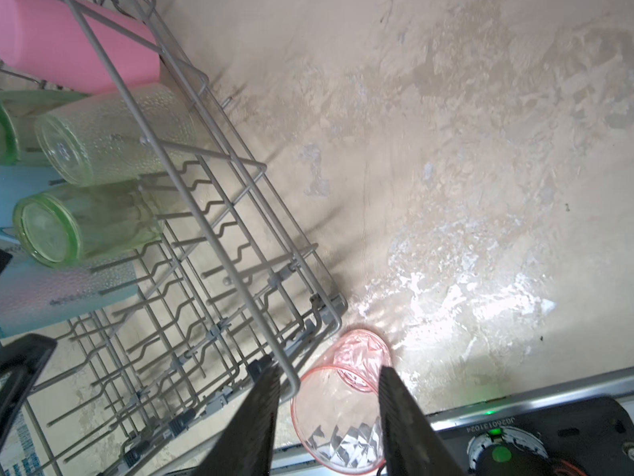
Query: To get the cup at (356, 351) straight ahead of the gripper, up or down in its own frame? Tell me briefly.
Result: Shift down.
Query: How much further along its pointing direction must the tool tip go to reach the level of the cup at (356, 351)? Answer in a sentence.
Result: Measured along the approach axis, the fingertips are short of the cup at (356, 351) by 14.4 centimetres.
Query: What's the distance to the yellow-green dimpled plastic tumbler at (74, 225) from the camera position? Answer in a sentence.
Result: The yellow-green dimpled plastic tumbler at (74, 225) appears at a camera distance of 23.0 centimetres.
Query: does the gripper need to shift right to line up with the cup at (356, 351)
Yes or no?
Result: yes
